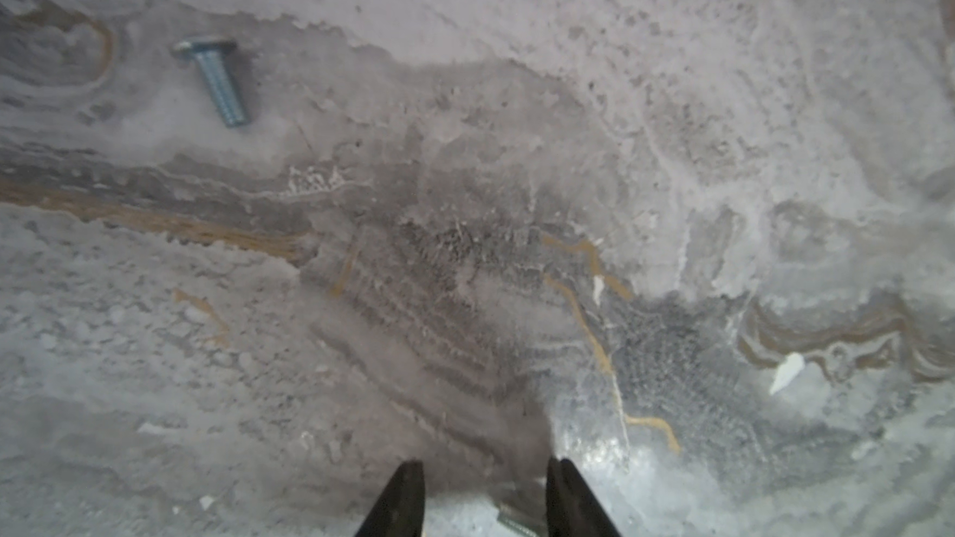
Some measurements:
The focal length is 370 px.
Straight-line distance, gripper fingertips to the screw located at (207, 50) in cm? 10.7
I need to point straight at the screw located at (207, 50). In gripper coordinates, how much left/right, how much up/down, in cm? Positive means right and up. -5.4, 9.1
